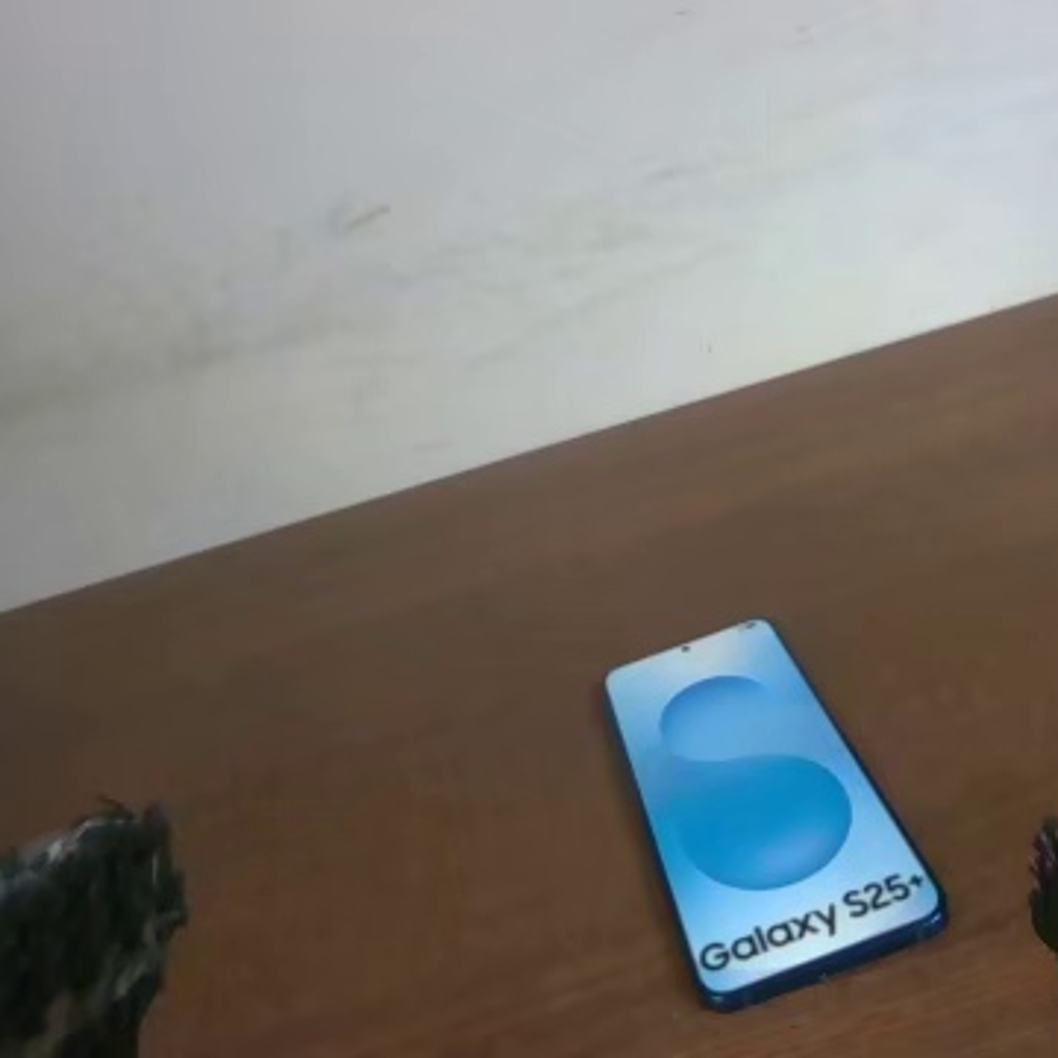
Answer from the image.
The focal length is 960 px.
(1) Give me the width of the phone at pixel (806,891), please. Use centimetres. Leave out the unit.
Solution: 7.2
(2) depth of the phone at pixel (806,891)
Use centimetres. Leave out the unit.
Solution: 28.1
